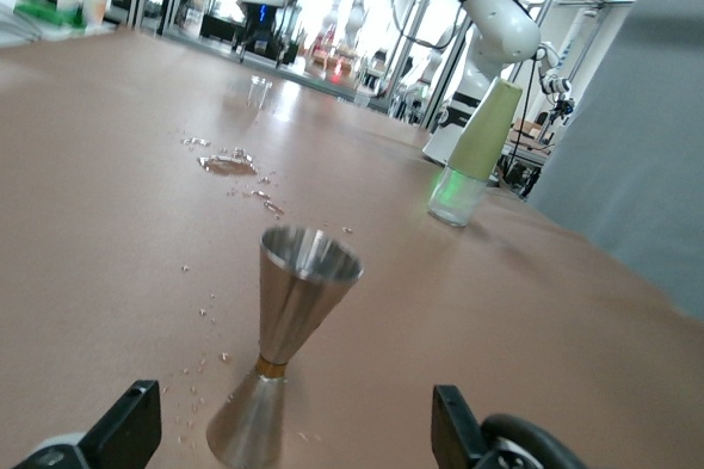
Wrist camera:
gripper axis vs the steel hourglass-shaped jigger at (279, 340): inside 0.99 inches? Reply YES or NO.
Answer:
YES
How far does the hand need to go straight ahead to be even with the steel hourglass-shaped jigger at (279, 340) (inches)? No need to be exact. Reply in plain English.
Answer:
That'd be 2 inches.
